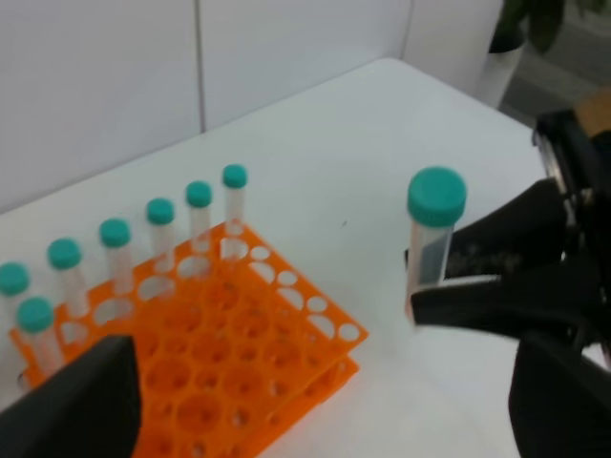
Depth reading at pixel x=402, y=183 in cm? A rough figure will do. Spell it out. sixty-six centimetres
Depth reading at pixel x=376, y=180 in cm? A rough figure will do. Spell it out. sixty-five centimetres
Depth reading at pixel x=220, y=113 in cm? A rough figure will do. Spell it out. sixty-five centimetres
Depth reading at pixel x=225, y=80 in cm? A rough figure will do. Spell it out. sixty-three centimetres
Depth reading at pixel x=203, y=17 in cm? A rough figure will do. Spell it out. fifty-seven centimetres
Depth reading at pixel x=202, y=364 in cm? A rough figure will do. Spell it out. thirty-seven centimetres
